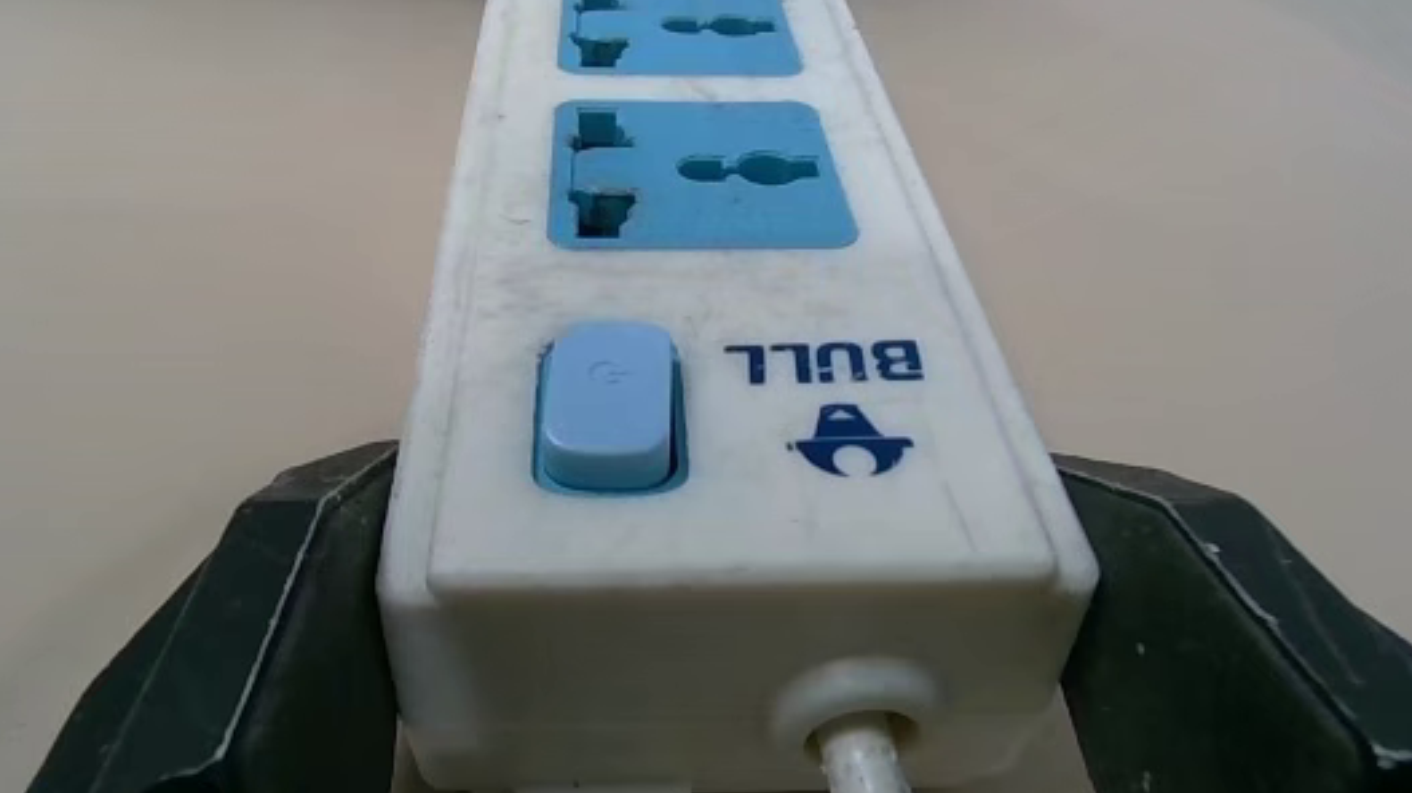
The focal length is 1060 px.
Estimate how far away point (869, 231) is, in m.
0.109
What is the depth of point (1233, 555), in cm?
6.9
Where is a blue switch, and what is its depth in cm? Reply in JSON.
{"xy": [609, 373], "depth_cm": 8.5}
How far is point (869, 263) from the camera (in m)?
0.104
